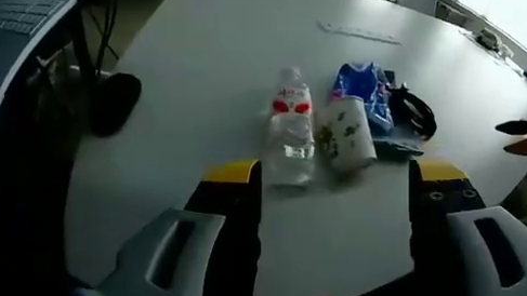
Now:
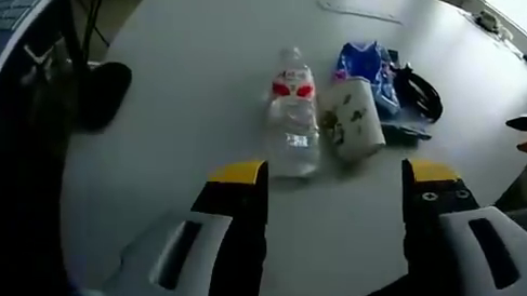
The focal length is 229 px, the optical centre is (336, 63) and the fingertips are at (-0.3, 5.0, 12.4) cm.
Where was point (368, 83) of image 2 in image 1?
[362, 102]
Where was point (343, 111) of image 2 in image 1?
[337, 127]
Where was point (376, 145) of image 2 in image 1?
[368, 158]
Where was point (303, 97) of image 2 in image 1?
[301, 114]
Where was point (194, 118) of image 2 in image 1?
[198, 129]
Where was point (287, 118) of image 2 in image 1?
[286, 132]
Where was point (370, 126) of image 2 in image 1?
[362, 141]
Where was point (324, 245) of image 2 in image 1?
[317, 248]
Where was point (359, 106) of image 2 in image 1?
[352, 122]
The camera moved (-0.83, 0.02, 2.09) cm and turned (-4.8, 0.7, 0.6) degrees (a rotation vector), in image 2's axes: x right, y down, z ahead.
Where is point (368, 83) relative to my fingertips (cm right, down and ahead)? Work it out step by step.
Match in image 1: (362, 102)
Lens distortion: small
With the camera's turn undone = (362, 102) rotated by (4.8, -0.7, -0.6) degrees = (359, 82)
Shift in x = 359 − 368 = -9 px, too small to triangulate
Estimated depth ≈ 26.6 cm
Right of the camera = (x − centre x) × depth ÷ focal length = (368 − 336) × 26.6 ÷ 229 = 3.7 cm
Down from the camera = (y − centre y) × depth ÷ focal length = (83 − 63) × 26.6 ÷ 229 = 2.3 cm
From the fingertips = (right, down, depth) − fingertips = (3.7, 2.3, 26.6) − (-0.3, 5.0, 12.4) = (4.0, -2.7, 14.2) cm
Between the fingers? no
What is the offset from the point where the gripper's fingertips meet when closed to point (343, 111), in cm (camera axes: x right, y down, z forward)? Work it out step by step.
Match in image 1: (337, 127)
Lens distortion: small
With the camera's turn undone = (337, 127) rotated by (4.8, -0.7, -0.6) degrees = (335, 107)
Shift in x = 335 − 343 = -8 px, too small to triangulate
Estimated depth ≈ 23.8 cm
Right of the camera = (x − centre x) × depth ÷ focal length = (343 − 336) × 23.8 ÷ 229 = 0.7 cm
Down from the camera = (y − centre y) × depth ÷ focal length = (111 − 63) × 23.8 ÷ 229 = 5.0 cm
From the fingertips = (right, down, depth) − fingertips = (0.7, 5.0, 23.8) − (-0.3, 5.0, 12.4) = (1.0, 0.0, 11.4) cm
Between the fingers? no
